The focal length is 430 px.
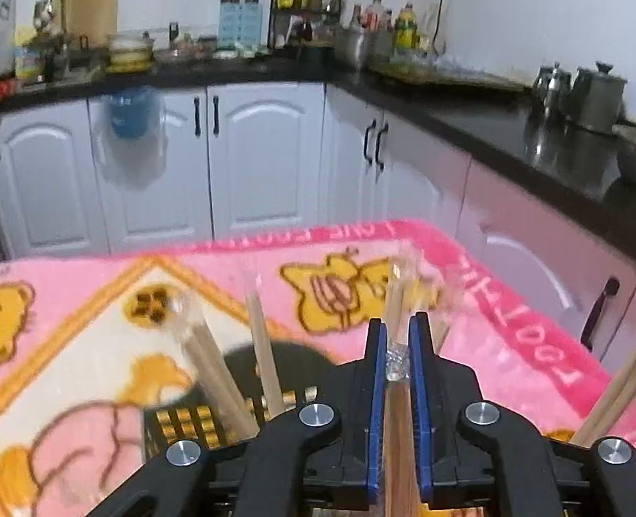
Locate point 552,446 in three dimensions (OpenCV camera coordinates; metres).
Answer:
(0.043, 0.037, 0.067)

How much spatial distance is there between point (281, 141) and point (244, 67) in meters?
0.29

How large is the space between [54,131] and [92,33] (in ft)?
1.92

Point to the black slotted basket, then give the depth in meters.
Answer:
(183, 420), 0.267 meters

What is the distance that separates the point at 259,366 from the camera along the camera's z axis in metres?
0.25

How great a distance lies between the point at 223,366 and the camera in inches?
9.60

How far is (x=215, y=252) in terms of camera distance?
651mm

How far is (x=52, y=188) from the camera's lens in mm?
1265

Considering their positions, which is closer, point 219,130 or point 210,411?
point 210,411

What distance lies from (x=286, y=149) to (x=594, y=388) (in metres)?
1.27

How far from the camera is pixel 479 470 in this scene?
65 millimetres

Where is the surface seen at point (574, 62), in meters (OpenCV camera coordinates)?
(0.727, -0.571, 0.974)

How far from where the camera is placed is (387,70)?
1091 mm

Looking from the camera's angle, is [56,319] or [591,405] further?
[56,319]

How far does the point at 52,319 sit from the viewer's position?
48.8cm

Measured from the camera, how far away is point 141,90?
1189 mm

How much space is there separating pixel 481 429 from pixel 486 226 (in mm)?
695

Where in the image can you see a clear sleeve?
(394, 491)

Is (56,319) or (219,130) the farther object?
(219,130)

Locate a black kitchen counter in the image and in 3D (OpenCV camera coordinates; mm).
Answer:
[563, 152], at (416, -180, 624)
